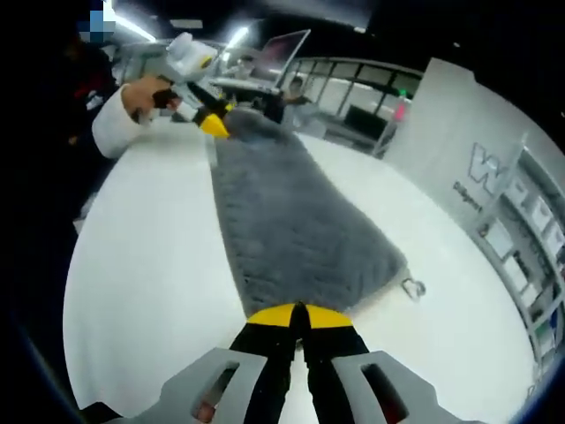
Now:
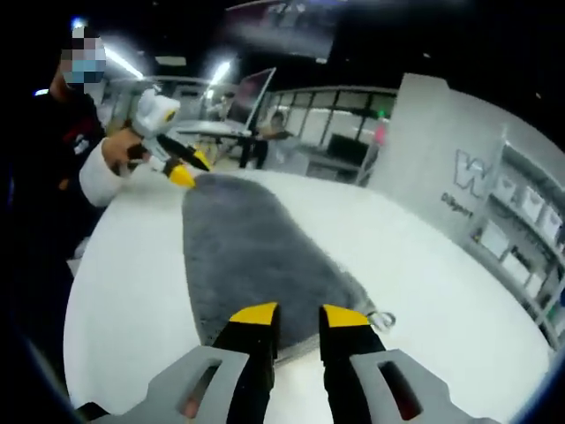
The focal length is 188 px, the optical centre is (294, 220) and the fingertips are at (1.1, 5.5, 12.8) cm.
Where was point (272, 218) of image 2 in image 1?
[309, 172]
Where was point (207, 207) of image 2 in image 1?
[246, 153]
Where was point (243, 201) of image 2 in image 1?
[280, 153]
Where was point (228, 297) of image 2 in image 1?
[274, 251]
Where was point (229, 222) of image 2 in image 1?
[267, 171]
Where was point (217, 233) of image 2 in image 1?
[257, 181]
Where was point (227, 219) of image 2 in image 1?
[265, 168]
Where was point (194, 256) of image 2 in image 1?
[232, 203]
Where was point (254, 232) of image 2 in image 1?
[294, 185]
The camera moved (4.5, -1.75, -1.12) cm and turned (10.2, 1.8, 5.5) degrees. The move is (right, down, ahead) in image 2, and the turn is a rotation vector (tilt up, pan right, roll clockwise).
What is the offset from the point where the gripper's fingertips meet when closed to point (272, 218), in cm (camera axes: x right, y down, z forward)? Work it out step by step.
Match in image 1: (309, 172)
Lens distortion: small
Corrected for the turn = (309, 172) rotated by (-10.2, -1.8, -5.5) degrees = (300, 206)
Shift in x = 300 − 272 = 28 px
Pixels from centre = 300 − 294 = 6 px
Depth = (focal length × move right − pixels from centre × move ahead) ÷ shift = (188 × 4.5 − 6 × (-1.12)) ÷ 28 = (846 − (-6.72)) ÷ 28 = 852.72 ÷ 28 = 30.5 cm
Right of the camera = (x − centre x) × depth ÷ focal length = (272 − 294) × 30.5 ÷ 188 = -3.6 cm
Down from the camera = (y − centre y) × depth ÷ focal length = (218 − 220) × 30.5 ÷ 188 = -0.3 cm
From the fingertips = (right, down, depth) − fingertips = (-3.6, -0.3, 30.5) − (1.1, 5.5, 12.8) = (-4.7, -5.8, 17.7) cm
Between the fingers? no
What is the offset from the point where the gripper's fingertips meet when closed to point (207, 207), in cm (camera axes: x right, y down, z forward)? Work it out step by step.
Match in image 1: (246, 153)
Lens distortion: too large to triangulate
Depth by eye ≈ 27.7 cm
Right of the camera ≈ -13.8 cm
Down from the camera ≈ -2.1 cm
From the fingertips = (right, down, depth) − fingertips = (-13.8, -2.1, 27.7) − (1.1, 5.5, 12.8) = (-14.9, -7.6, 14.9) cm
Between the fingers? no
